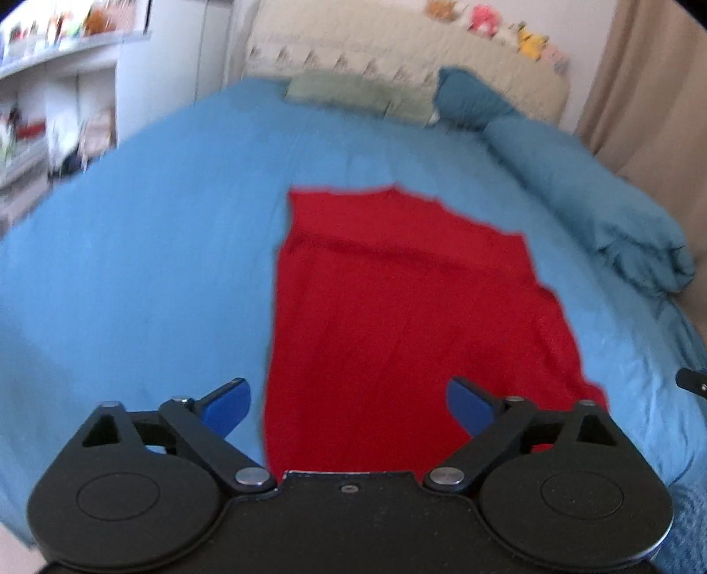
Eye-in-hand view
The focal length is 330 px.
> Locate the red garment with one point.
398,309
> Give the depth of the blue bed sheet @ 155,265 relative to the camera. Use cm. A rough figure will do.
35 cm.
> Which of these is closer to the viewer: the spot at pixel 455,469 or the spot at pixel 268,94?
The spot at pixel 455,469.
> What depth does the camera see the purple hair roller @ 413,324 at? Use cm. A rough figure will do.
Not found.
